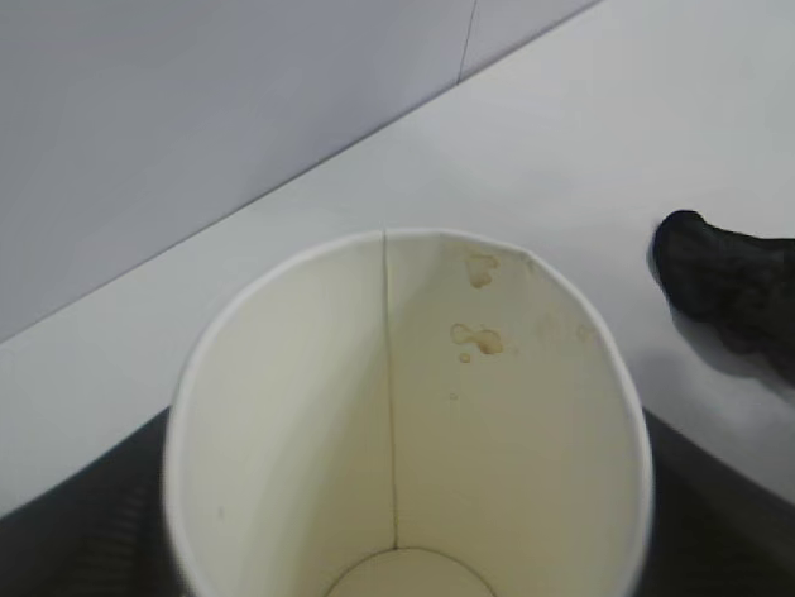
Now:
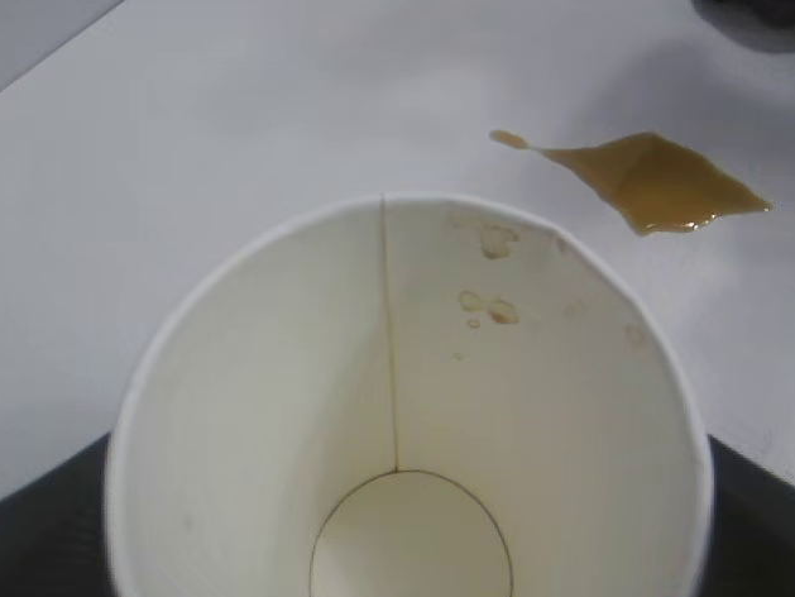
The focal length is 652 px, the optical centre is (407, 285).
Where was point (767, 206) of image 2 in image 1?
hidden
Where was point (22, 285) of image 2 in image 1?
hidden
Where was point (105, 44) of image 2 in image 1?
[198, 263]
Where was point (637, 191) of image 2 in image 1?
hidden
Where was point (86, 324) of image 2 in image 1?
hidden
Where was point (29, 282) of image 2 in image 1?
hidden
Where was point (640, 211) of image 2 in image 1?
hidden
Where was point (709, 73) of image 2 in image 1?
[678, 386]
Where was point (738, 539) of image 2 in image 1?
on the gripper
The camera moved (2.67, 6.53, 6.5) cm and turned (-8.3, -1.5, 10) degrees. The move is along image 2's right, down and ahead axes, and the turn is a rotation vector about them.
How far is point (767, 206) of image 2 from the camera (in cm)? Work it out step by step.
Match in image 1: hidden, so can't triangulate
Depth ~ 24.6 cm
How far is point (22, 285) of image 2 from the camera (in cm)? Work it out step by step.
Match in image 1: hidden, so can't triangulate
Depth ~ 25.1 cm
